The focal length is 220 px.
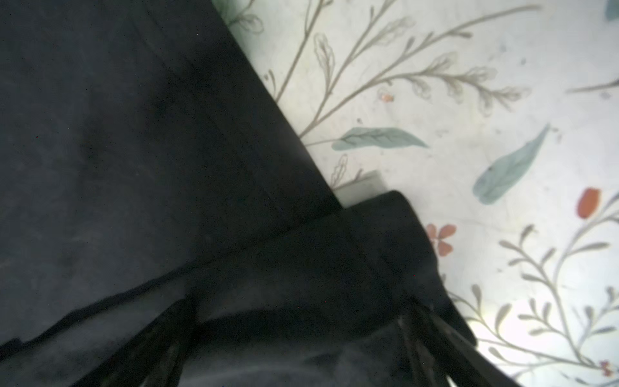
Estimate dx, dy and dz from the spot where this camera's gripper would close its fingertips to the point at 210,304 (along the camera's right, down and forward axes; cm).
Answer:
(-3.8, -0.3, 0.2)

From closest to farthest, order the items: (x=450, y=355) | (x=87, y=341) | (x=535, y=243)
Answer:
(x=450, y=355) < (x=535, y=243) < (x=87, y=341)

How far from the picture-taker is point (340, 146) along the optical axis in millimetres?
84

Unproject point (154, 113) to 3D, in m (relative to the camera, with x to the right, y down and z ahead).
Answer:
(-0.055, -0.027, 0.083)

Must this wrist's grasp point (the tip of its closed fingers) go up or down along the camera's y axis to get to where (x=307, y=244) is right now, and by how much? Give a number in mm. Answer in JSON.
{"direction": "up", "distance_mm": 29}

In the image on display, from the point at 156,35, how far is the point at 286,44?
0.047 meters

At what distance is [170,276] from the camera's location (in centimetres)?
10.0

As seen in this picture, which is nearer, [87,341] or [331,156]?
[331,156]

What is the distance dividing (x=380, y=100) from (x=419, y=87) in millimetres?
14

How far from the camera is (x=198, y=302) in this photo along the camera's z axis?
3.80 inches

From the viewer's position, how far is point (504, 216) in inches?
3.34

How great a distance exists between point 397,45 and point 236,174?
0.073 m

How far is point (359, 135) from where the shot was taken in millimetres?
82

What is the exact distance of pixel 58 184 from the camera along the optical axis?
0.091 metres

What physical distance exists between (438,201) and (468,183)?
1.2cm

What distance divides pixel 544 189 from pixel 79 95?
179 mm

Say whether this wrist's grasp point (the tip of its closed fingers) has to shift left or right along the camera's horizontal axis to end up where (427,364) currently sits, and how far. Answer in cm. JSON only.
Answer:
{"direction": "right", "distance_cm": 4.9}

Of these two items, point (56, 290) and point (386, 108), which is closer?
point (386, 108)

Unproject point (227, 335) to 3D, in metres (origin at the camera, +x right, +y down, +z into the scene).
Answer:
(-0.032, 0.060, 0.095)

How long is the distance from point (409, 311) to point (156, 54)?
0.443 feet

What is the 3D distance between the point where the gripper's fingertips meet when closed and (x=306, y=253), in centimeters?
2.6

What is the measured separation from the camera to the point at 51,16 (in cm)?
7.8

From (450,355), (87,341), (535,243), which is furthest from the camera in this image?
(87,341)

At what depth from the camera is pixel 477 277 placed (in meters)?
0.091

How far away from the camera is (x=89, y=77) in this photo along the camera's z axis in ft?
0.266

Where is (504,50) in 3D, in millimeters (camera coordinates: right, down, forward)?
(69, -43, 73)

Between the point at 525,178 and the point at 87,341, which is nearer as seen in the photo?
the point at 525,178
